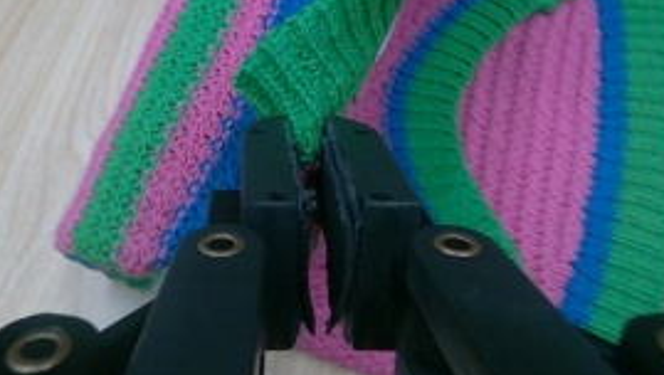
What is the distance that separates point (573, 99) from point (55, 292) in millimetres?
172

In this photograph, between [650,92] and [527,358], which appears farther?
[650,92]

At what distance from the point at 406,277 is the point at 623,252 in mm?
104

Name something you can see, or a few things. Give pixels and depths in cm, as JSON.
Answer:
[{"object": "cloth", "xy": [534, 109], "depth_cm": 17.4}]

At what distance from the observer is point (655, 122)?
171 mm

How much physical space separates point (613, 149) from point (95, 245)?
149 millimetres

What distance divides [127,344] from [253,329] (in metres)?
0.02

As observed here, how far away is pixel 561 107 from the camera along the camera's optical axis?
17.4 centimetres

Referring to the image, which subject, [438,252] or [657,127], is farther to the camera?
[657,127]

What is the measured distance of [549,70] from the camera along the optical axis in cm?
17.9

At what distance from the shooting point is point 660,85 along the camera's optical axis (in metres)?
0.18

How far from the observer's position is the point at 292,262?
8.1 cm

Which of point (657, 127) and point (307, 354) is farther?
point (657, 127)

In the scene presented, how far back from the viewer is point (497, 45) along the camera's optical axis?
18.3 cm

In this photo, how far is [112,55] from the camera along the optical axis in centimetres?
19.6

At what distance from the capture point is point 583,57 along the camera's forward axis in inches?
7.12

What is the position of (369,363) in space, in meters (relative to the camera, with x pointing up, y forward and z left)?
(-0.046, 0.145, -0.009)

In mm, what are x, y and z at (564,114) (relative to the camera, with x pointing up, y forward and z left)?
(23, 173, -70)
